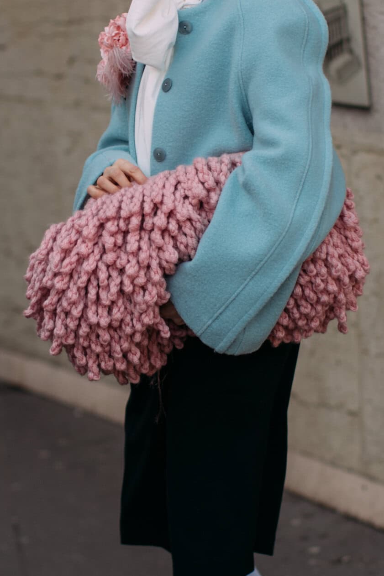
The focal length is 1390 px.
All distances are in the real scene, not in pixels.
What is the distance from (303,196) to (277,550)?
80.7 inches

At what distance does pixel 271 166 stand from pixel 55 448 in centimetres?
315

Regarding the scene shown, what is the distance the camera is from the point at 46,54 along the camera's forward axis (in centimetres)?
561

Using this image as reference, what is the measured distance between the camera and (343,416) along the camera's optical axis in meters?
4.43

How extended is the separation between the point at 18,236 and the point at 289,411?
1851 millimetres

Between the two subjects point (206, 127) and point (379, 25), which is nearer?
point (206, 127)

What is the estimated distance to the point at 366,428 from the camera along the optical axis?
434 cm

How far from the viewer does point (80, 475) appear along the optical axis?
516 cm

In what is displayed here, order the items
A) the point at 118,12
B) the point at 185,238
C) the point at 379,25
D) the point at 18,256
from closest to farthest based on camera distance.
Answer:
the point at 185,238, the point at 379,25, the point at 118,12, the point at 18,256

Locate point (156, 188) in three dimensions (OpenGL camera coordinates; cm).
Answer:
(-7, 18, -259)

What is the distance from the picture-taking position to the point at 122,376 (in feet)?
8.87

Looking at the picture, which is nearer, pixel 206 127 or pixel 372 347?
pixel 206 127

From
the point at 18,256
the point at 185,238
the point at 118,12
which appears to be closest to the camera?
the point at 185,238

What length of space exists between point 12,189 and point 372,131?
2.31 metres

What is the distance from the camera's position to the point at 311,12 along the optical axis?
2.63 meters

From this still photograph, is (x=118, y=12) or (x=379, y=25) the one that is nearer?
(x=379, y=25)

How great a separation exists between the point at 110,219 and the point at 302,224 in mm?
360

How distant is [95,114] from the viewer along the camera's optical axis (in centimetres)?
534

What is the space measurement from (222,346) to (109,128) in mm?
613

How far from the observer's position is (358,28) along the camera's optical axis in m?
3.95

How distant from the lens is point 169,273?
256 centimetres

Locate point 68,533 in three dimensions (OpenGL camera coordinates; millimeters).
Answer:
(-411, -817, -4623)

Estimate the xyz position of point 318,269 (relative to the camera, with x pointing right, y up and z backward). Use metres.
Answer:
(0.24, 0.03, -2.64)
